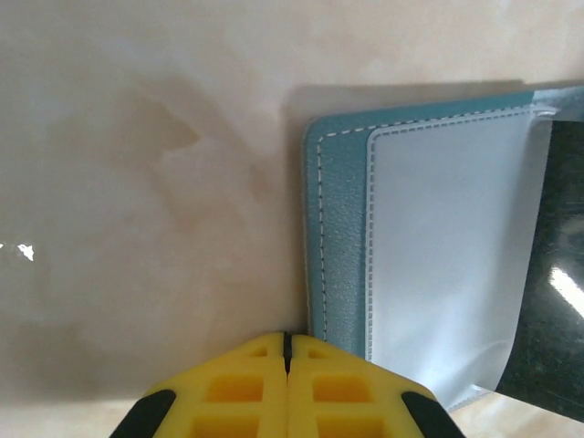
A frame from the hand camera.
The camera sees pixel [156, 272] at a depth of 7.5 centimeters.
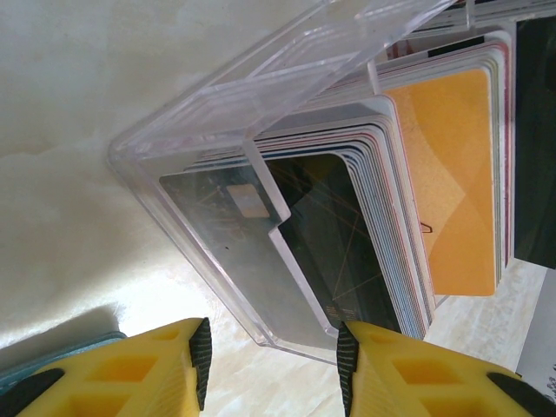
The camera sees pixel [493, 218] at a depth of 9.9 centimeters.
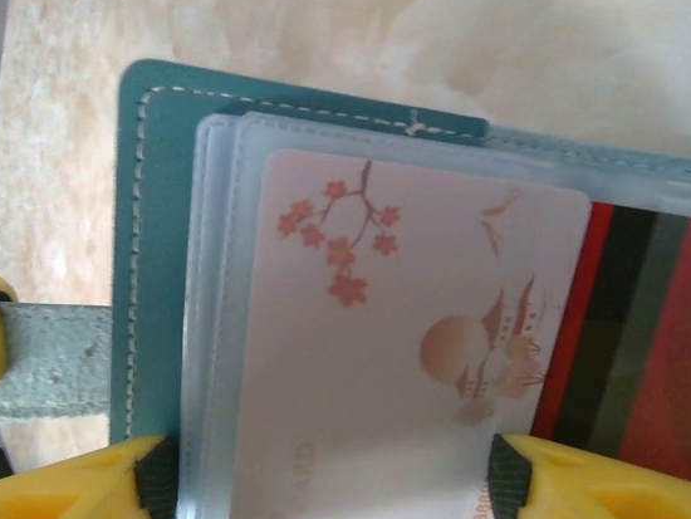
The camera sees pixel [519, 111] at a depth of 10.9 centimeters.
